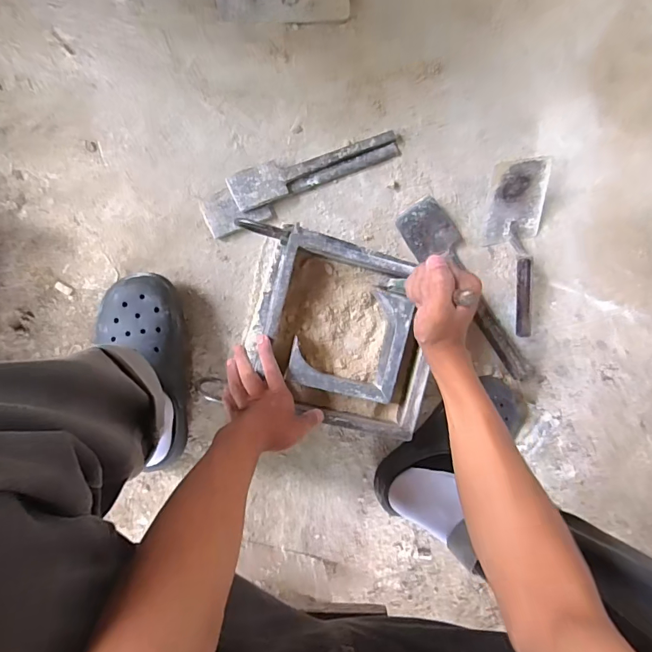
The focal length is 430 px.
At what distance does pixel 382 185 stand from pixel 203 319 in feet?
1.17

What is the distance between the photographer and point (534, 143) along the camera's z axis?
736 mm

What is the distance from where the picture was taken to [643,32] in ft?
2.47

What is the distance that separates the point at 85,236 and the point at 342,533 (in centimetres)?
60.5

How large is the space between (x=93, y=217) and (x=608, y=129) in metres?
0.87

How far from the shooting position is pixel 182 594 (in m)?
0.22

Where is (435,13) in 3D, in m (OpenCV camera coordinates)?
(0.181, -0.515, 0.703)

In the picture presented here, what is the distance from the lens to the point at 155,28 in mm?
641

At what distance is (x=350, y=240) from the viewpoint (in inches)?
27.13

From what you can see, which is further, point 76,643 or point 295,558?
point 295,558

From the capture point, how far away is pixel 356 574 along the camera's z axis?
0.70 meters

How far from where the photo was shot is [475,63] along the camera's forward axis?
72.0 cm

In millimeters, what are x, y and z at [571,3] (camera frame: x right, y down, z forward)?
(424, -557, 737)

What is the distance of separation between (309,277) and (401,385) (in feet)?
0.67

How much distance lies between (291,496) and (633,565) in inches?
17.36

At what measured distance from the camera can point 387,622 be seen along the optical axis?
465mm

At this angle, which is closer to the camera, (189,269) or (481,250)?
(189,269)

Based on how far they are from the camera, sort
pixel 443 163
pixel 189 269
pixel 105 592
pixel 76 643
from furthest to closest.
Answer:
pixel 443 163 > pixel 189 269 > pixel 105 592 > pixel 76 643

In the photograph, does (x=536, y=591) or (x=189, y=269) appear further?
(x=189, y=269)

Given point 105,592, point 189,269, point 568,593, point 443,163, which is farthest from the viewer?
point 443,163

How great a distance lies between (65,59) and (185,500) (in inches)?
26.21

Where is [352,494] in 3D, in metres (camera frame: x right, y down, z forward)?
(0.043, 0.274, 0.697)

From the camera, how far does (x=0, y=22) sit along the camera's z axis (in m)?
0.61
